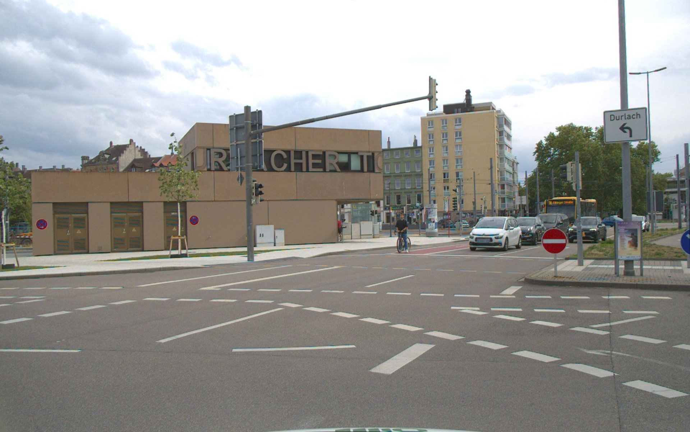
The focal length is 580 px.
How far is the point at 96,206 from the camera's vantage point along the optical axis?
3381 centimetres

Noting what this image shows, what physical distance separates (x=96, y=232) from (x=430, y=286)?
1042 inches

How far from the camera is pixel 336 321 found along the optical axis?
8.71 meters

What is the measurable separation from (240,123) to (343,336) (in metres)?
18.8

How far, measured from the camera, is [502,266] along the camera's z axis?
728 inches

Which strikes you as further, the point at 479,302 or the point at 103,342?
the point at 479,302

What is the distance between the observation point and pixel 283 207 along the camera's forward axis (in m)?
38.3

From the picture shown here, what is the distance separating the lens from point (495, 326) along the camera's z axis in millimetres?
8293

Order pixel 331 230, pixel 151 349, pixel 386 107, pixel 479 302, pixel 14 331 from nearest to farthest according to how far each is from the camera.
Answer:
pixel 151 349, pixel 14 331, pixel 479 302, pixel 386 107, pixel 331 230

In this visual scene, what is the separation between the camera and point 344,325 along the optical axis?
8.37 m

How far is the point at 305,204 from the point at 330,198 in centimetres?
185

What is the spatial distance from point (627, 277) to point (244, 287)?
8.79 m

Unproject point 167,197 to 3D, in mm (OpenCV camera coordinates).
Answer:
(-11188, -873, 35414)

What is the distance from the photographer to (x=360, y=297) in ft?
36.8

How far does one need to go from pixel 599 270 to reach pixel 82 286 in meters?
13.2

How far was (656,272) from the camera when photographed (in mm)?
14408

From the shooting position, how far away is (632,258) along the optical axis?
20.6 m

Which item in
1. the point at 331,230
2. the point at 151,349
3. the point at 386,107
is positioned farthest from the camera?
the point at 331,230

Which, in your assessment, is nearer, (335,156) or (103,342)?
(103,342)

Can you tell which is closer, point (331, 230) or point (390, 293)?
point (390, 293)

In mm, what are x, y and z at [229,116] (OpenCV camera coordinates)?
(-5303, -3975, 25358)

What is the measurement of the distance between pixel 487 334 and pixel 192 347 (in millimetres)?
3776

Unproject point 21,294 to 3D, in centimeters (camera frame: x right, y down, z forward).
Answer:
(-716, 170, 1262)
